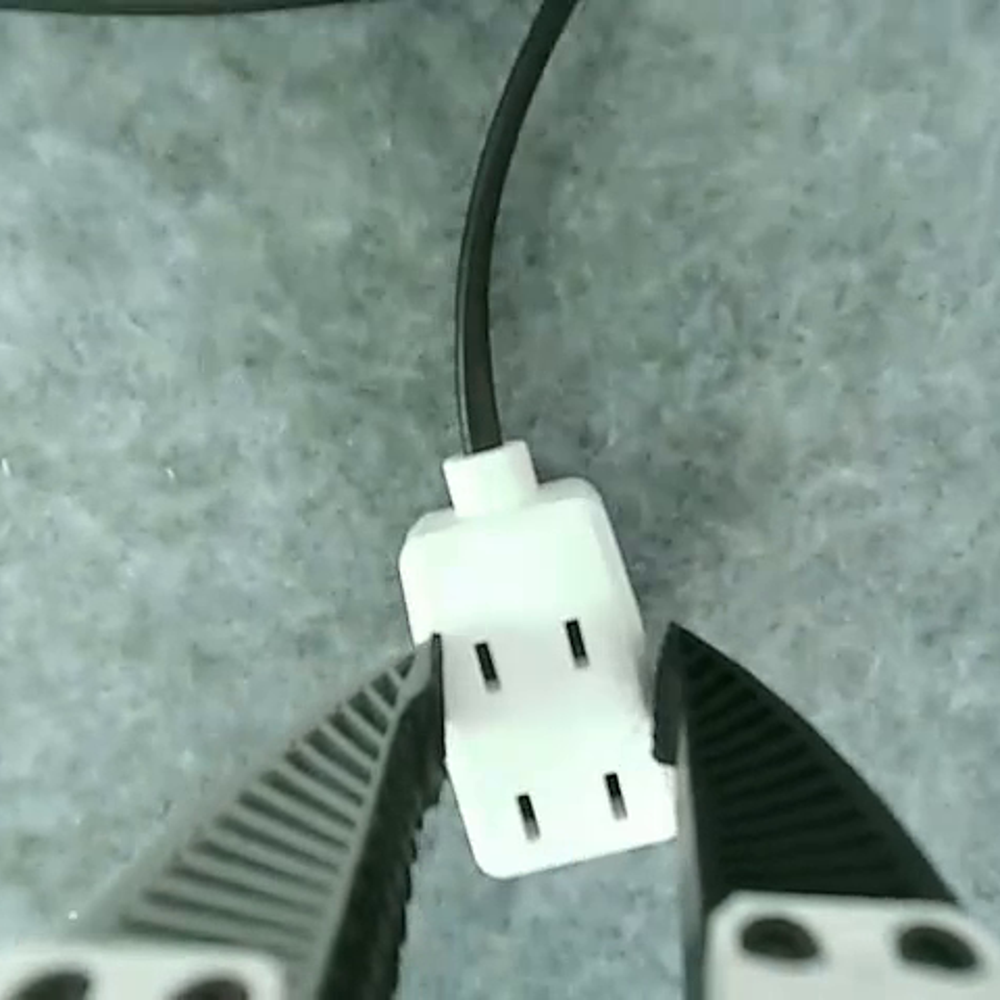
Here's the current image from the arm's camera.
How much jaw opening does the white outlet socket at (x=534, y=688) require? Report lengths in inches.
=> 1.0in
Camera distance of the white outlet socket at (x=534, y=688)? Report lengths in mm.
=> 117mm
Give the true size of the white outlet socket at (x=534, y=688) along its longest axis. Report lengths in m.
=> 0.053m
